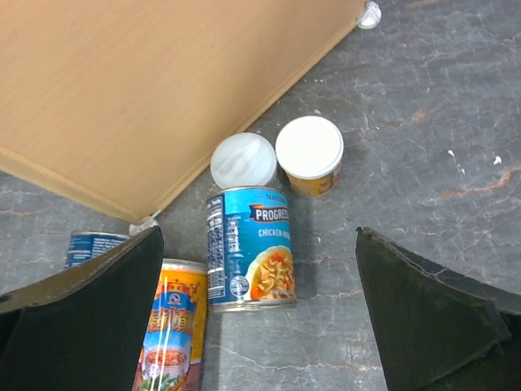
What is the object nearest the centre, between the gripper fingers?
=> a blue Progresso can
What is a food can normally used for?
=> It is used to store and preserve food.
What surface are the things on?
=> a dark grey, stone-look surface
From the fingertips, how far forward (along the gripper axis) is the orange-and-blue can at <168, 340>?
=> Around 1.8 cm.
The gripper needs to line up with the orange-and-blue can at <168, 340>; what side-to-side move does that take?
=> 8.3 cm to the left.
The blue soup can at <249, 247> and the white-lidded can at <309, 150>, which one is more close to the robot fingers?
=> The blue soup can.
